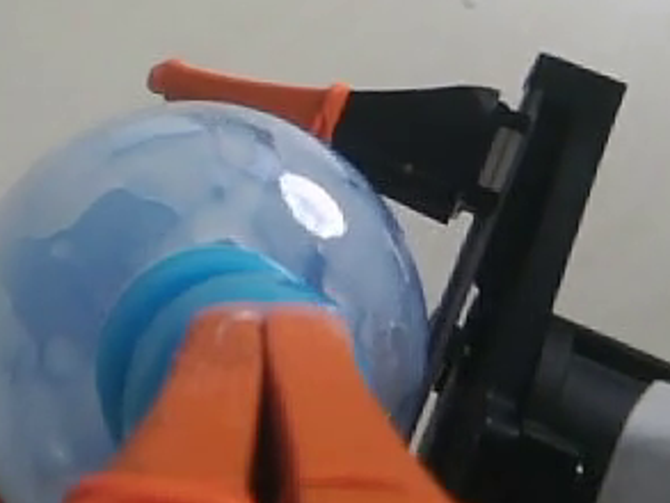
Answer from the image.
the spot at pixel (378, 465) depth ... 0.091 meters
farther from lens, the spot at pixel (552, 277) or the spot at pixel (302, 449) ... The spot at pixel (552, 277)
the spot at pixel (543, 305) distance from viewpoint ... 0.237 meters
